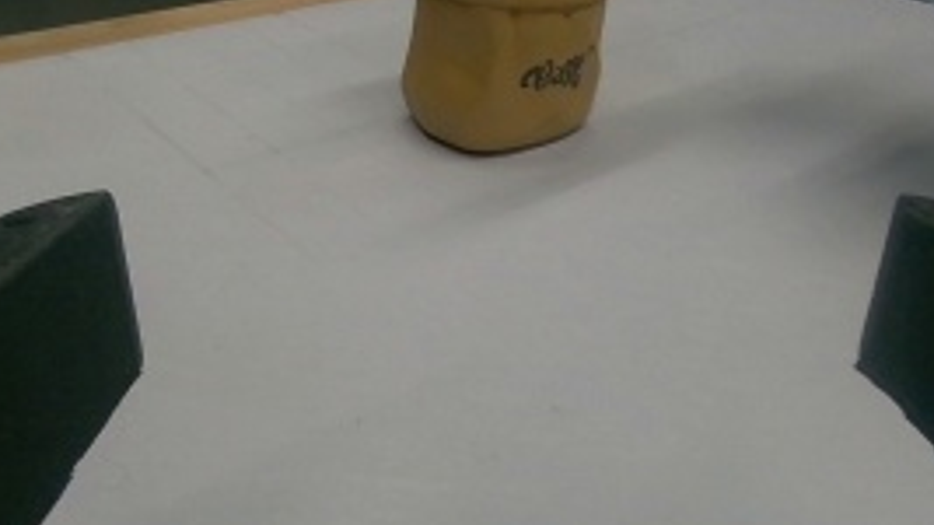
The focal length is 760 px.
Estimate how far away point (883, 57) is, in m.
0.44
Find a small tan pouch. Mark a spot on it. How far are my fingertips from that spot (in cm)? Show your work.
Where the fingertips would meet: pixel (496, 237), depth ≈ 10.8 cm
Small tan pouch: pixel (501, 78), depth ≈ 28.9 cm
Ahead = object depth − fingertip depth = 28.9 − 10.8 = 18.1 cm
Right of the fingertips ≈ 1.0 cm
Down from the fingertips ≈ -6.8 cm
Distance = √(ahead² + right² + down²) = √(18.1² + 1.0² + (-6.8)²) = 19.4 cm
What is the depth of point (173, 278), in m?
0.23
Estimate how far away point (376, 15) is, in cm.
44.9
